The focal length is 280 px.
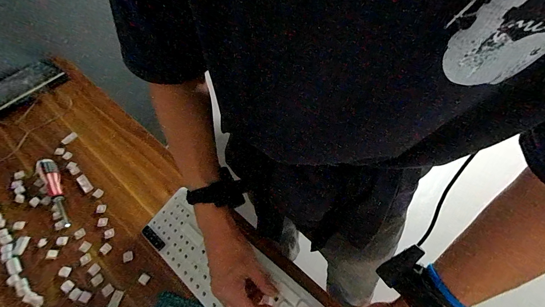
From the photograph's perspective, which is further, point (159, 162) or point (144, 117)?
point (144, 117)

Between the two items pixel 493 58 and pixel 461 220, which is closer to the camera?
pixel 493 58

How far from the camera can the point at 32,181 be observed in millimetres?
684

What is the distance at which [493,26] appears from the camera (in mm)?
153

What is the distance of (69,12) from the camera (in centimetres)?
55.4

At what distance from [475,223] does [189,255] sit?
473 mm

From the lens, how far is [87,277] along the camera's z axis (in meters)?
0.56

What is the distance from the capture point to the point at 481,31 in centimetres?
15.8

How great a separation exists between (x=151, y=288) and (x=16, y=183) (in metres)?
0.45

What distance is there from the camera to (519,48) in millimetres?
161

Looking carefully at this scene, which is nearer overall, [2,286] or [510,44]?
[510,44]

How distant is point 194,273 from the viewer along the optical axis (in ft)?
1.70

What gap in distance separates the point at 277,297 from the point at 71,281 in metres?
0.43

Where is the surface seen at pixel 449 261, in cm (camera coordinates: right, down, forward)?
(22.7, 13.8, 35.6)

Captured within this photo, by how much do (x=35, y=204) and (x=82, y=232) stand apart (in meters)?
0.16

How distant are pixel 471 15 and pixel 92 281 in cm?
70.9

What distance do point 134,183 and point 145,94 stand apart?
0.918ft

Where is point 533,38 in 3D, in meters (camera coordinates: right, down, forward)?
(0.145, -0.064, 0.155)

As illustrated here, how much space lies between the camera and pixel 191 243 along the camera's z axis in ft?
1.82

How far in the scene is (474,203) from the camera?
0.36 m

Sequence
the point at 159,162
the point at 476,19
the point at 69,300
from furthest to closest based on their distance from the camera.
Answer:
the point at 159,162 > the point at 69,300 > the point at 476,19

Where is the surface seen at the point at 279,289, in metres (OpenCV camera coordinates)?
(0.012, 0.219, 0.449)

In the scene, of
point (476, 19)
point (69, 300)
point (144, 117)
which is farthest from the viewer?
point (144, 117)
